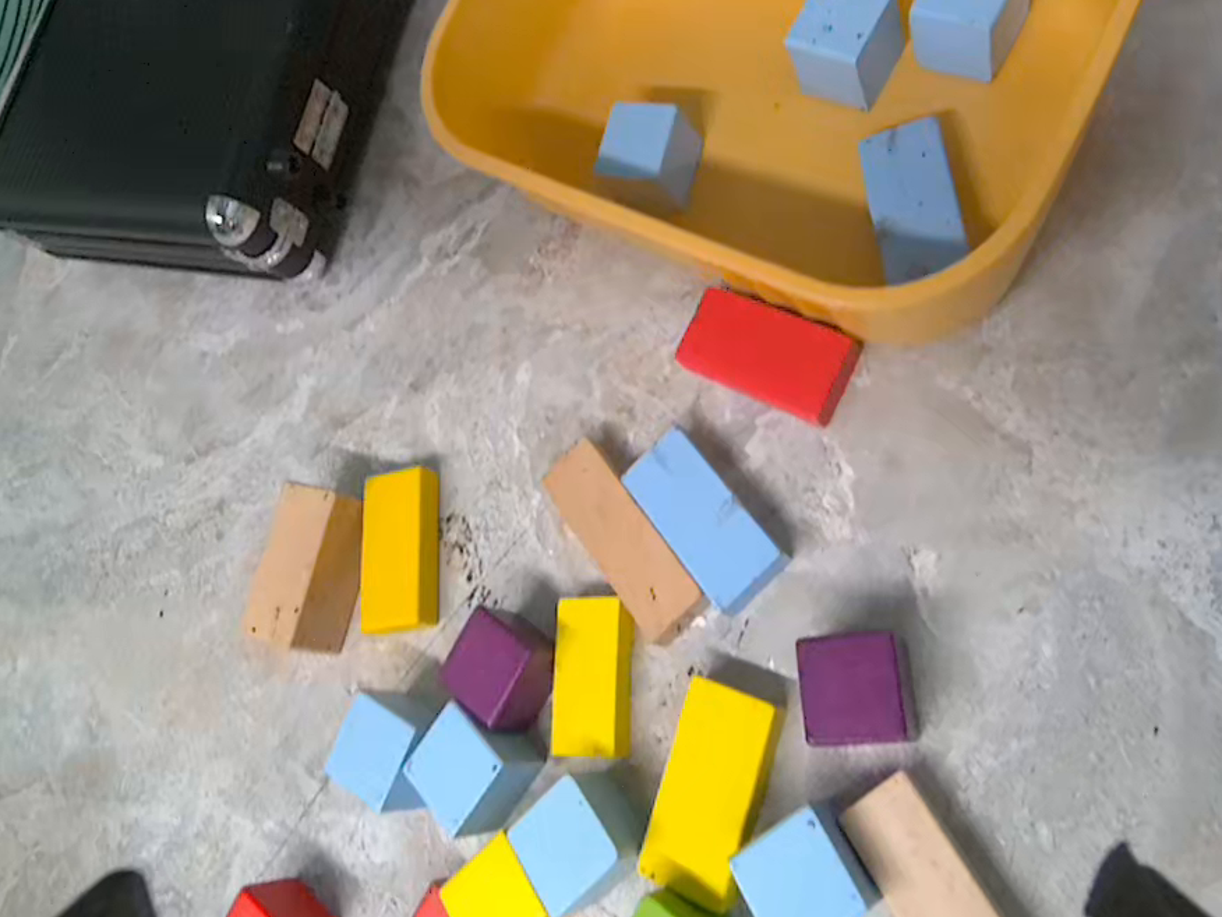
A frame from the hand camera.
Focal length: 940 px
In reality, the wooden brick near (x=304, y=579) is 40 mm wide.
